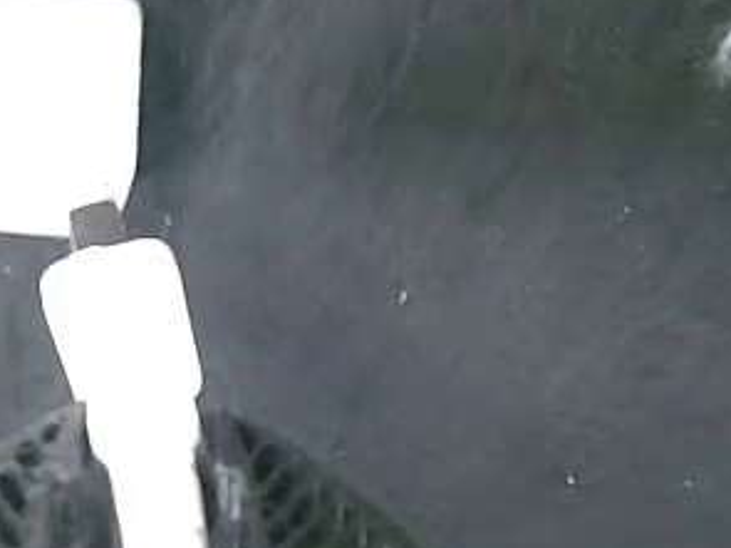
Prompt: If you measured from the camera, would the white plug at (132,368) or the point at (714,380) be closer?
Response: The white plug at (132,368).

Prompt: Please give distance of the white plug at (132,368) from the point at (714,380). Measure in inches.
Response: About 4.1 inches.

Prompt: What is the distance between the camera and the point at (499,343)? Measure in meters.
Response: About 0.181 meters.

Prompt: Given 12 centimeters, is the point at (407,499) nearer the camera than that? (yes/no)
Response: No.

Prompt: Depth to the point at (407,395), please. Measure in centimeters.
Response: About 18.5 centimeters.

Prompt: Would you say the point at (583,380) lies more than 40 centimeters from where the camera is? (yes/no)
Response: No.

